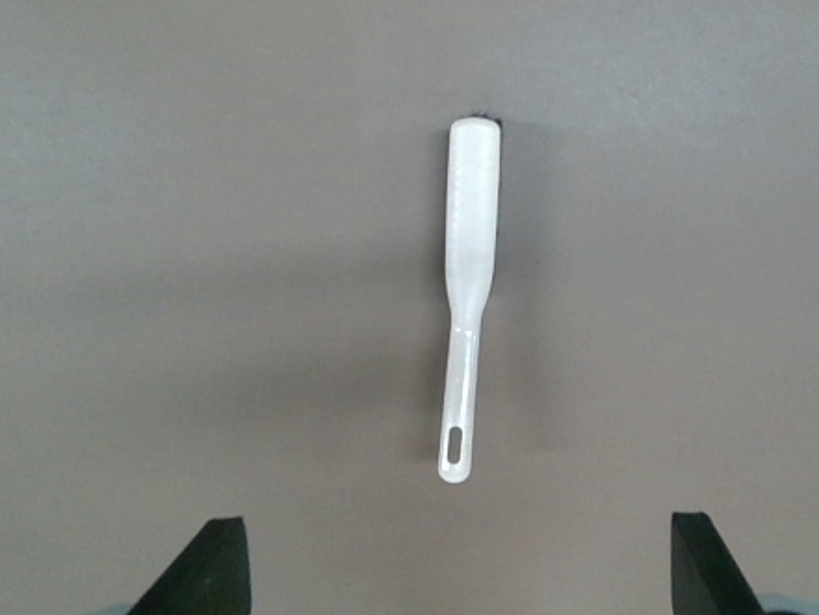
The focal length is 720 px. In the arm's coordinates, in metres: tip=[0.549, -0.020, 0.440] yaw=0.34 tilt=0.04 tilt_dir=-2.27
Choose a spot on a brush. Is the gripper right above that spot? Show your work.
Brush: pixel (467, 262)
Going straight down, the gripper lands at: (506, 266)
Offset right in the image ≈ -0.028 m
Offset up in the image ≈ 0.010 m
Image right, in the arm's axes = (cos(yaw), sin(yaw)) = (cos(0.34), sin(0.34)) = (0.943, 0.333)
Image up, in the arm's axes = (-sin(yaw), cos(yaw)) = (-0.333, 0.943)
Move = offset right * image right + offset up * image up = -0.028 * (0.943, 0.333) + 0.010 * (-0.333, 0.943) = (-0.030, 0.000) m
New position = tip + move = (0.549, -0.020) + (-0.030, 0.000) = (0.519, -0.020) m
Length of the move = sqrt((-0.030)^2 + 0.000^2) = 0.030 m
Lined up (within 0.02 m)? 0.030 >= 0.02, so no
